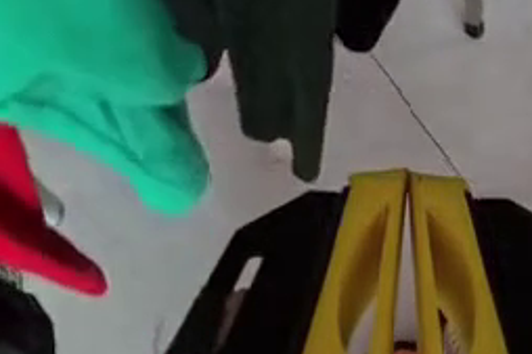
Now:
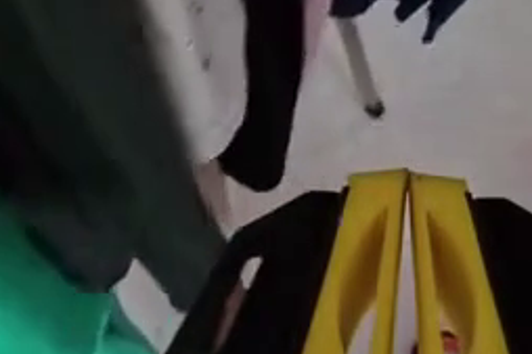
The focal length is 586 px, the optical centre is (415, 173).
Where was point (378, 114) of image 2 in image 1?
[476, 35]
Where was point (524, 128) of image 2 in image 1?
out of view
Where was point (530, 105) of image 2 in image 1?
out of view
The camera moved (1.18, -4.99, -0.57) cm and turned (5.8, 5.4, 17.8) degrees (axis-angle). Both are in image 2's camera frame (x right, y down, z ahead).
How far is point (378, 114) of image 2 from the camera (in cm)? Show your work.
Same point in image 1: (476, 35)
Lens distortion: small
Corrected for the turn = (476, 35) rotated by (-5.8, -5.4, -17.8) degrees = (386, 92)
Shift in y = 92 − 114 = -22 px
Pixels from centre = 92 − 173 = -81 px
Depth = (focal length × move down − pixels from centre × move ahead) / shift = (586 × (-4.99) − (-81) × (-0.57)) / (-22) = (-2924.14 − 46.17) / (-22) = -2970.31 / (-22) = 135.0 cm
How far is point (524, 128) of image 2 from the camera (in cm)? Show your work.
Same point in image 1: out of view, so can't triangulate
Depth by eye ≈ 140.5 cm
